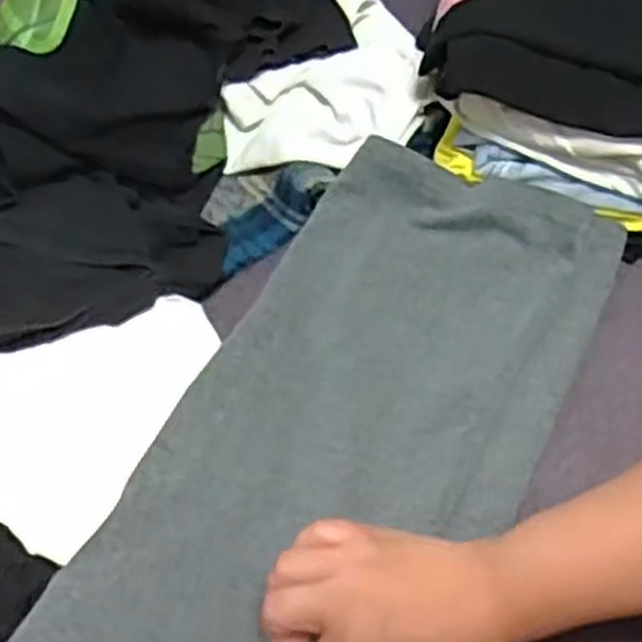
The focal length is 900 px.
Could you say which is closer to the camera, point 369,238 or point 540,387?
point 540,387

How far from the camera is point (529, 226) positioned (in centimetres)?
68.2

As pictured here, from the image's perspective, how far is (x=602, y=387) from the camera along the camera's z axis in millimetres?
633

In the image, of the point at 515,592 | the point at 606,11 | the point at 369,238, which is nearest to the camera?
the point at 515,592

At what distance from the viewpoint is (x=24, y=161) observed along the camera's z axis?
696mm

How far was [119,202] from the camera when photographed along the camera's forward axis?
73.9 centimetres

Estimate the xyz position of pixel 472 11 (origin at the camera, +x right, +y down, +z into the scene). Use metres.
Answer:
(0.114, -0.233, 0.672)

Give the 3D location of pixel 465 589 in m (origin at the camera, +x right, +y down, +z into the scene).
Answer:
(0.076, 0.141, 0.466)

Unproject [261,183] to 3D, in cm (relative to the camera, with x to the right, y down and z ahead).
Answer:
(-5.1, -11.9, 79.2)

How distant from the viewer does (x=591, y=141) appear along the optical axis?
2.100 ft

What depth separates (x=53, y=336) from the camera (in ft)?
2.23

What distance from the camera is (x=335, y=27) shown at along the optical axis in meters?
0.80

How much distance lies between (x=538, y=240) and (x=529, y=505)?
20.6cm

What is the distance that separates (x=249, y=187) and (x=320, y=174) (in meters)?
0.07

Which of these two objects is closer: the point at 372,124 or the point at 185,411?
the point at 185,411

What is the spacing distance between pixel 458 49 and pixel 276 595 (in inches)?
15.89

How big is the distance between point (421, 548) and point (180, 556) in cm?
15.6

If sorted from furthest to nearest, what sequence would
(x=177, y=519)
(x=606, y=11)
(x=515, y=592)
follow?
(x=606, y=11), (x=177, y=519), (x=515, y=592)

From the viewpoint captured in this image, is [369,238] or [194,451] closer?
[194,451]

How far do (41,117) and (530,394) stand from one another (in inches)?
16.23

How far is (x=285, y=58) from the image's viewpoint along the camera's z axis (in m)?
0.79

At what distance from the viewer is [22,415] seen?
661 millimetres

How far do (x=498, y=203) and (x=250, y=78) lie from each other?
0.830ft
